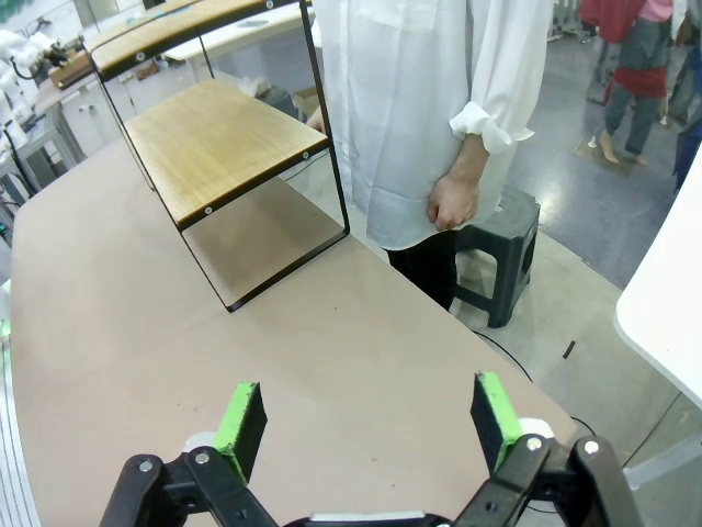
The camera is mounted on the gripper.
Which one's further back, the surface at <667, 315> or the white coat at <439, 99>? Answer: The white coat at <439, 99>
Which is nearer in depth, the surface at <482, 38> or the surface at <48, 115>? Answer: The surface at <482, 38>
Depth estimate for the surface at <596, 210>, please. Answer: 1.630 metres
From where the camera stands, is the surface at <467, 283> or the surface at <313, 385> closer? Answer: The surface at <313, 385>
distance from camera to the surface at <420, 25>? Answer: 0.469 metres
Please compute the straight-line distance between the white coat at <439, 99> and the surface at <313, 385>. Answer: 0.441 metres
